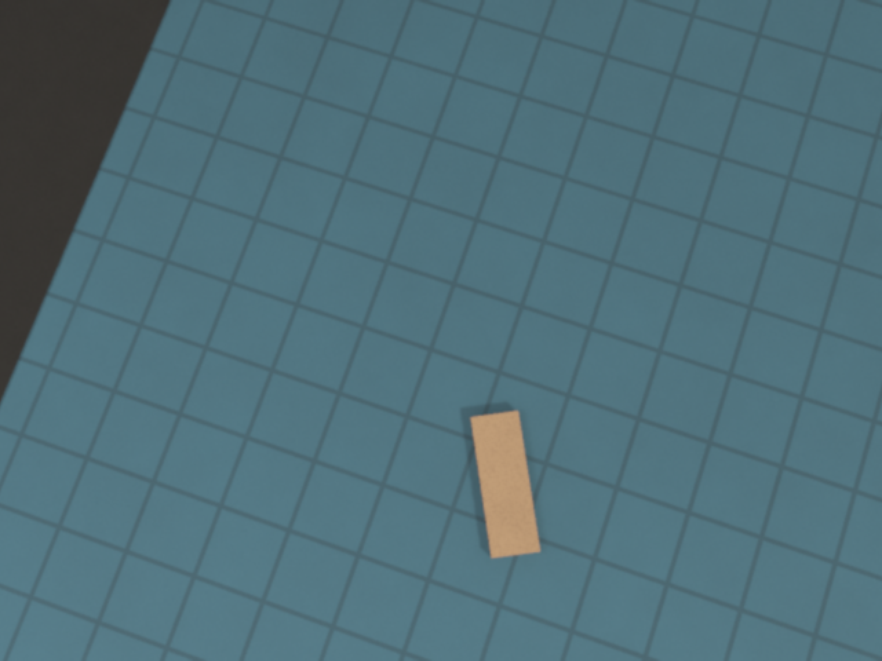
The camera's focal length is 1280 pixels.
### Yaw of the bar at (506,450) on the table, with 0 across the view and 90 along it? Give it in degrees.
~82°.

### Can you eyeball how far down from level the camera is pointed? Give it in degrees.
~77°.

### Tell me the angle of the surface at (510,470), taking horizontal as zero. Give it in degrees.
~0°.

